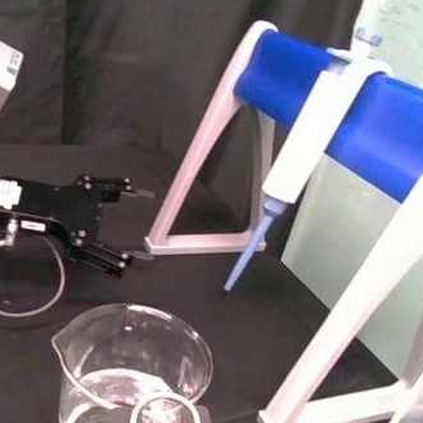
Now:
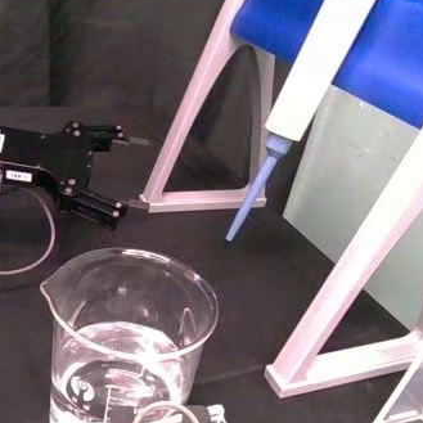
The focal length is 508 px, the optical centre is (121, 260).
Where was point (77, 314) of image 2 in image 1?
[84, 361]
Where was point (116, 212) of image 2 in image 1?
[122, 263]
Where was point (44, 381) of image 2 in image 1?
[51, 419]
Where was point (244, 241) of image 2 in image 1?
[243, 286]
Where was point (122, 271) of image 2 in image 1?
[126, 324]
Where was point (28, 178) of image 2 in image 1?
[42, 228]
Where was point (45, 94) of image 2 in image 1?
[58, 132]
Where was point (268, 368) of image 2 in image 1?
[260, 413]
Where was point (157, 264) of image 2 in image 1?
[159, 319]
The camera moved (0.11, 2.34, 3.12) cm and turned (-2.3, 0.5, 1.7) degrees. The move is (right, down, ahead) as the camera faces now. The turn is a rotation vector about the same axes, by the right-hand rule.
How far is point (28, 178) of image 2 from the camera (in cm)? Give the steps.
In image 1: (42, 228)
Lens distortion: small
Without the rotation = (42, 228) rotated by (2.3, -0.5, -1.7) degrees = (36, 210)
Shift in y = 210 - 178 = 32 px
Pixels from centre = 210 - 260 = -50 px
Depth = (focal length · move down - pixels from centre · move ahead) / shift = (508 · 2.34 - (-50) · 3.12) / 32 = (1188.72 - (-156)) / 32 = 1344.72 / 32 = 42.0 cm
